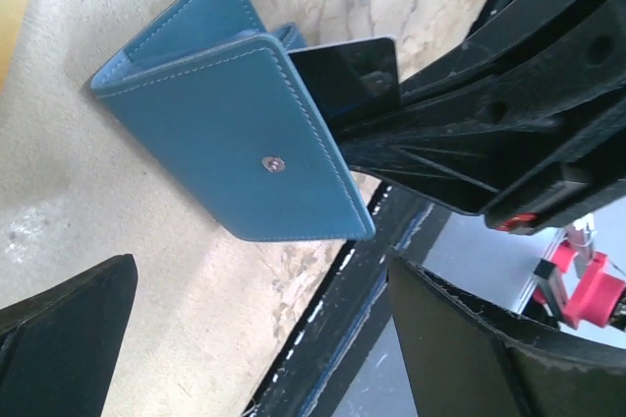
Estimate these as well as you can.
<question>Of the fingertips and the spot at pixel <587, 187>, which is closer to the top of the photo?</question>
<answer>The spot at pixel <587, 187> is closer to the top edge than the fingertips.</answer>
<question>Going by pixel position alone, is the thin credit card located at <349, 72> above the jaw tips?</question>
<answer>Yes.</answer>
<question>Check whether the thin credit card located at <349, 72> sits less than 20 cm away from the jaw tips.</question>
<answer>yes</answer>
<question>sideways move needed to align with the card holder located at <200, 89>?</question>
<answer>Maybe 1.8 cm left.</answer>
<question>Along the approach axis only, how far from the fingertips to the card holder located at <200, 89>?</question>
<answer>3.6 cm.</answer>
